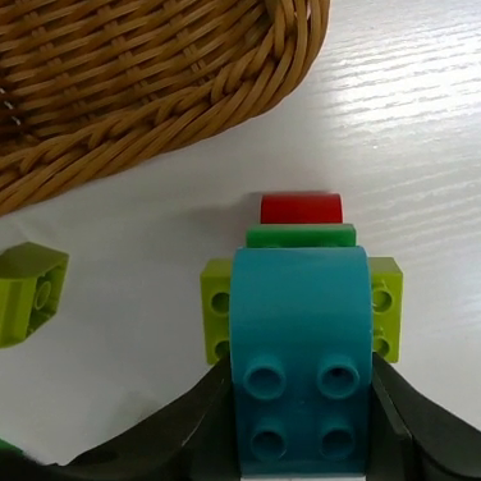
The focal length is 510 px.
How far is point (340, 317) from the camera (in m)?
0.120
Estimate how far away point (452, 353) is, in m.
0.251
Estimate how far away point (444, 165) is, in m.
0.221
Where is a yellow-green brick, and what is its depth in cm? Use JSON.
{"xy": [385, 274], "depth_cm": 15.8}
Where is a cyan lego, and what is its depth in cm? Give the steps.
Location: (299, 301)
Edge pixels: (299, 249), (302, 474)
Span in pixels = sqrt((302 - 299)^2 + (474 - 249)^2) = 225 px
True span ≈ 5.7 cm
Distance = focal length * true span / span in pixels = 510 * 5.7 / 225 = 12.9 cm
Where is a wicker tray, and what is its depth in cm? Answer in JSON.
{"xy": [39, 83], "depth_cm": 19.9}
